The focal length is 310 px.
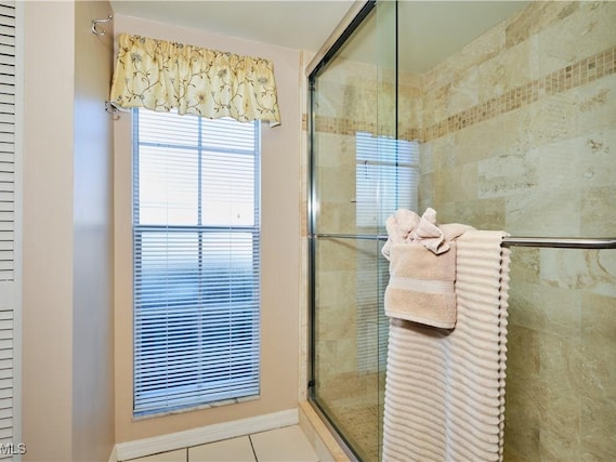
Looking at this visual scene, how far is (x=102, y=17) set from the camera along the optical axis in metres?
1.40

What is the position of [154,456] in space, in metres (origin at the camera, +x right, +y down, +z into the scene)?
(-0.81, 1.19, 1.61)

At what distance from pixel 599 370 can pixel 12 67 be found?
2385 millimetres

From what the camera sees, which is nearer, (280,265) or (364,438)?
(364,438)

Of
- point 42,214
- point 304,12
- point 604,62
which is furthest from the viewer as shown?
point 304,12

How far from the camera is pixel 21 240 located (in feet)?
3.34

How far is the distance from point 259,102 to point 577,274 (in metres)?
1.71

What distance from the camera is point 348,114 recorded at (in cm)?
168

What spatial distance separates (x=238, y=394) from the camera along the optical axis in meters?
1.80

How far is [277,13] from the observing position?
5.24 ft

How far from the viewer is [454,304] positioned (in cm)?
87

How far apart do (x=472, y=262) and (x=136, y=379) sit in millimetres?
1702

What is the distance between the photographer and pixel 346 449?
1479 mm

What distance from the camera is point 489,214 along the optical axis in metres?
1.67

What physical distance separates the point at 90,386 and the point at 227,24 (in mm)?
1865

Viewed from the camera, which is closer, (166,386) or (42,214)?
(42,214)

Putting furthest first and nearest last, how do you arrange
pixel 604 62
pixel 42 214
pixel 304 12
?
pixel 304 12 → pixel 604 62 → pixel 42 214

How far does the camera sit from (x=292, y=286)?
1928mm

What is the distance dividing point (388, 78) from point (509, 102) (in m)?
0.67

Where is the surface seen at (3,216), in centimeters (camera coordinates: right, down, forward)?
(-102, -5, 101)

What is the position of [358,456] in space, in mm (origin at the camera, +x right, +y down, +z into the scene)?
(228, 1020, 1418)

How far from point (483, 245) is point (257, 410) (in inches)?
64.3

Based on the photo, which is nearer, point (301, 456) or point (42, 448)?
point (42, 448)
